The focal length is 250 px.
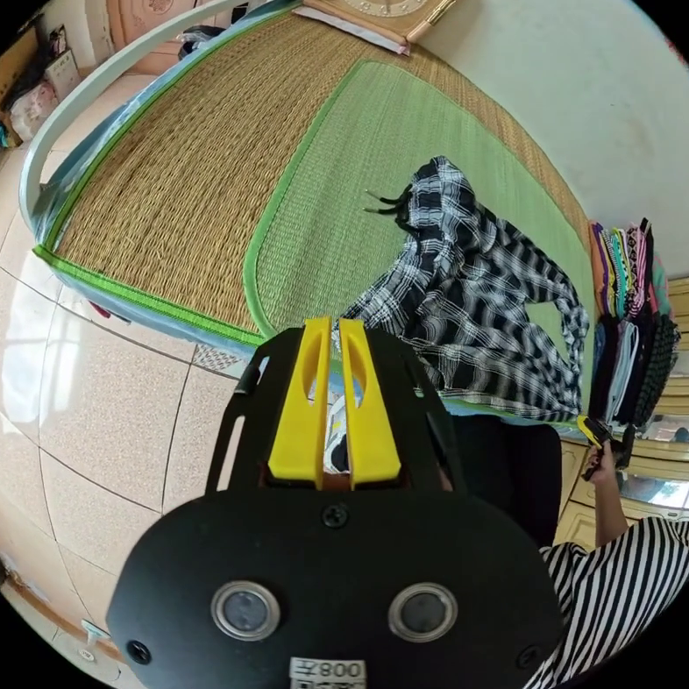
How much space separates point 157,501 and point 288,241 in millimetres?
1042

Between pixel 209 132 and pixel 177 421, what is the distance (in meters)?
0.84

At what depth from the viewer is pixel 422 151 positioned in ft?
1.14

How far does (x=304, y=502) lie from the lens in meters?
0.05

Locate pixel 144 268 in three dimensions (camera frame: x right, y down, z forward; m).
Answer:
(-0.216, -0.079, 0.204)

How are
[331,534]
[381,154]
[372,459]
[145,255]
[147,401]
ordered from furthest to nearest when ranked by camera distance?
[147,401], [381,154], [145,255], [372,459], [331,534]

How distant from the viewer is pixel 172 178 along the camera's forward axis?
21.1 cm

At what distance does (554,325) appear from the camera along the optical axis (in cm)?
50.0

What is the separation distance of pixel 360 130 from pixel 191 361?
0.81m

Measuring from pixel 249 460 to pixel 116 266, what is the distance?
0.926 ft

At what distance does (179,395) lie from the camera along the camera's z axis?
0.72 meters

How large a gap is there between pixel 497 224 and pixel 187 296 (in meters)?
0.54

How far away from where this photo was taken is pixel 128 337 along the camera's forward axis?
65.2 cm

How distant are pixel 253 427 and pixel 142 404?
0.91 metres

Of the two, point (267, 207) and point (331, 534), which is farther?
point (267, 207)

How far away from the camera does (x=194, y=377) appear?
0.74 m

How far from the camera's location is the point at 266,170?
256mm

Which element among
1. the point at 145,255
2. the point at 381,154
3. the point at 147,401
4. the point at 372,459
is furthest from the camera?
the point at 147,401

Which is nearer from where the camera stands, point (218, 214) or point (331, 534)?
point (331, 534)

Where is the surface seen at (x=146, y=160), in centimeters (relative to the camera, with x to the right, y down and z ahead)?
(-25.1, -23.1, 19.4)

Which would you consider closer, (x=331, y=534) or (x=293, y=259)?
(x=331, y=534)

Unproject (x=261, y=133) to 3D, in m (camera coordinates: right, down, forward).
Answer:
(-0.113, -0.290, 0.252)

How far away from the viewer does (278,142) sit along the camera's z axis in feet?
0.86
